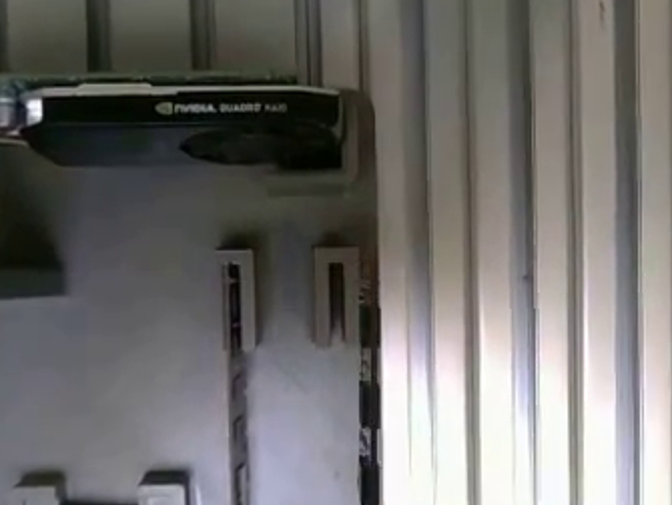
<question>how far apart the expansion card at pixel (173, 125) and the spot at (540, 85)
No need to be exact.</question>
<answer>It comes to 148 millimetres.</answer>
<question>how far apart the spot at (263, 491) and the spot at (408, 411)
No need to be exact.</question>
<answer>It comes to 62 millimetres.</answer>
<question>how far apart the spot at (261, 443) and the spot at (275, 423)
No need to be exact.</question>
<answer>It comes to 9 millimetres.</answer>
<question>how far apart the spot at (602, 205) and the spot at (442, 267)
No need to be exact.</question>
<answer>It comes to 65 millimetres.</answer>
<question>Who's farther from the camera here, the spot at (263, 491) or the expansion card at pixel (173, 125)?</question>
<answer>It's the spot at (263, 491).</answer>
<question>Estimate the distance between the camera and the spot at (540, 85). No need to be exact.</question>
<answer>Estimated at 304 millimetres.</answer>
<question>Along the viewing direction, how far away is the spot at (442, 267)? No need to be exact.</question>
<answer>It's 301 millimetres away.</answer>
